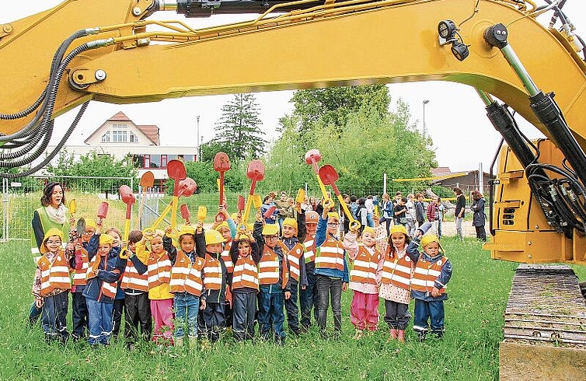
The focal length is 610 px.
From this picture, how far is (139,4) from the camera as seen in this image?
4719 millimetres

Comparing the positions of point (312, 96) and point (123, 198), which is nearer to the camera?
point (123, 198)

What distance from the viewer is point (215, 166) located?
23.5ft

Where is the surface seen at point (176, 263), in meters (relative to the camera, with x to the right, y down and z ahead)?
(-1.29, 0.80, 6.72)

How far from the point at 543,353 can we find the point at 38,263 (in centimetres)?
544

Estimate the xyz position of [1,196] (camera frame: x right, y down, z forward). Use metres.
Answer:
(-8.89, 0.18, 18.59)

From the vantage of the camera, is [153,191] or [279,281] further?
[153,191]

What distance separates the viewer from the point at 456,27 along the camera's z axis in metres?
4.83

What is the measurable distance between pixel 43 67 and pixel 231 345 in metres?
3.39

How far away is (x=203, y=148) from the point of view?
2667 inches

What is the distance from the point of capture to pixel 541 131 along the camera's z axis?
225 inches

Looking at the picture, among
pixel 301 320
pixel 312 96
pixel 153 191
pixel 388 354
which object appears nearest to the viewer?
pixel 388 354

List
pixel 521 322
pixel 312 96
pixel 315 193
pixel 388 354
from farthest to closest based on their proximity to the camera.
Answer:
1. pixel 312 96
2. pixel 315 193
3. pixel 388 354
4. pixel 521 322

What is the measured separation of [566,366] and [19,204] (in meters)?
17.3

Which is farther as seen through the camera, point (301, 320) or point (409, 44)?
point (301, 320)

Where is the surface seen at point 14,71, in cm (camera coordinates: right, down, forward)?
(-208, -89, 454)

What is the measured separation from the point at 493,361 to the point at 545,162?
81.4 inches

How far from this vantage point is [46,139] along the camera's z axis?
4.42 m

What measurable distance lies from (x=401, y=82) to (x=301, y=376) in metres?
2.72

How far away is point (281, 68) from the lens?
4.73 metres

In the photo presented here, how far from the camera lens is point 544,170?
6.00 meters

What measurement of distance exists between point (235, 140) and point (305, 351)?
6511 cm

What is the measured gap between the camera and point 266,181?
29906mm
